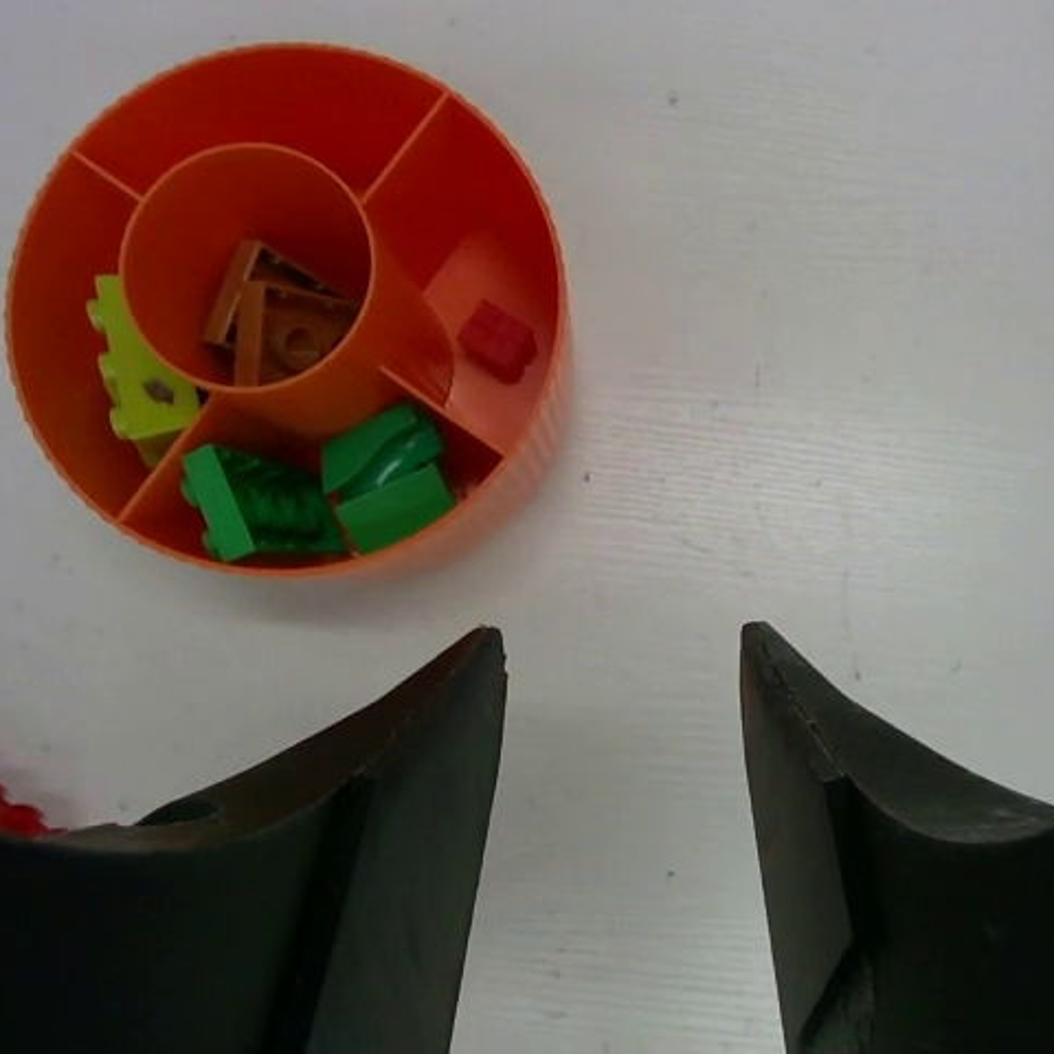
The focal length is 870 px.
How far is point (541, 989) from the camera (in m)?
0.307
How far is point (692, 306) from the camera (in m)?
0.332
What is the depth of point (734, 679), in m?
0.320
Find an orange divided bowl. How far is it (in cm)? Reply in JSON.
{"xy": [176, 176], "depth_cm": 20.9}
